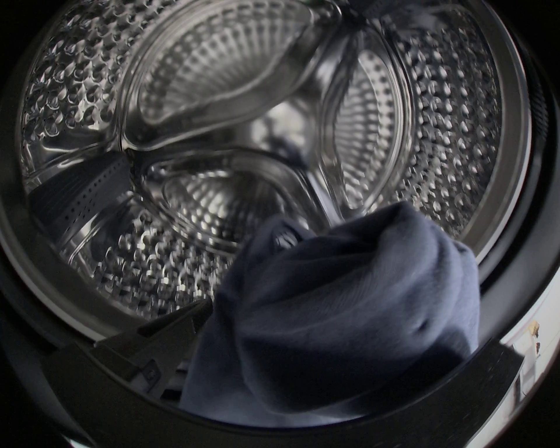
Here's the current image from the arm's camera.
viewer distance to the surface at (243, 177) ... 0.23 m
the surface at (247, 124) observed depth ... 0.17 m
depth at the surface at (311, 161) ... 0.21 m
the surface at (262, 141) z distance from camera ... 0.19 m
